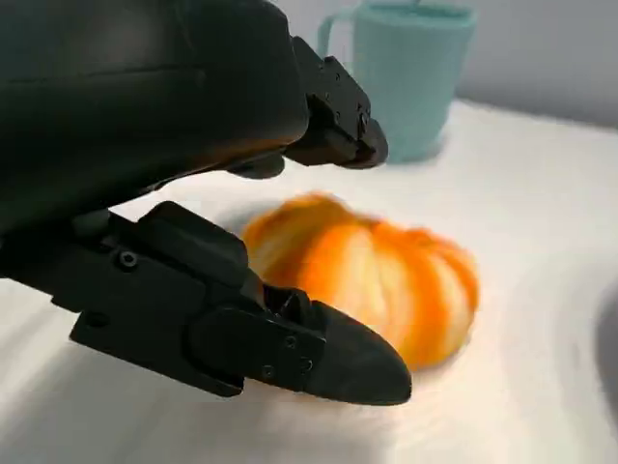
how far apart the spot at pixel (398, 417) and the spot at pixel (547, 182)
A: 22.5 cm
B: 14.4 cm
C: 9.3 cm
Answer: A
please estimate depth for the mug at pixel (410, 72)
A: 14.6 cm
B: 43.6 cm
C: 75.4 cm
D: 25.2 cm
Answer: D
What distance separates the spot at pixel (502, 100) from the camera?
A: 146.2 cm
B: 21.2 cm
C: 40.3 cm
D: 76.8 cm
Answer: C
